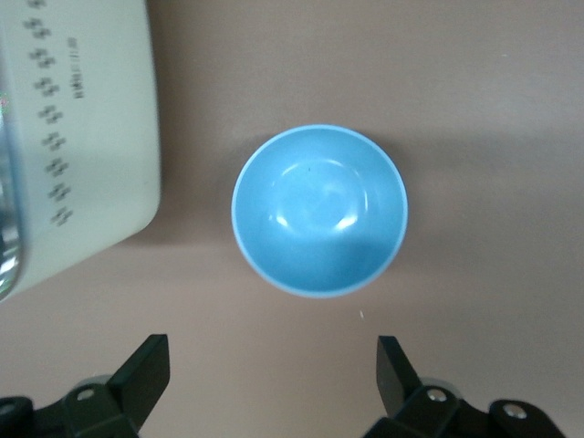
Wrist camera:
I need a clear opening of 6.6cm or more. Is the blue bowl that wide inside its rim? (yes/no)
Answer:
Yes.
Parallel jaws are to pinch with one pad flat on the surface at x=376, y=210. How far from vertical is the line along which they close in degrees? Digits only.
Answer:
51
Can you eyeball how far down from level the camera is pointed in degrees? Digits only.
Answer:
77
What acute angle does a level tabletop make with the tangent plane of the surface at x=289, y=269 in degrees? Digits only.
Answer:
64
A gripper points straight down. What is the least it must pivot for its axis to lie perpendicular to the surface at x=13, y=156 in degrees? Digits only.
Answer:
56
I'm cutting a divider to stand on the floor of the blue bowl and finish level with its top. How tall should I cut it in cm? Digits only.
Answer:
4.5
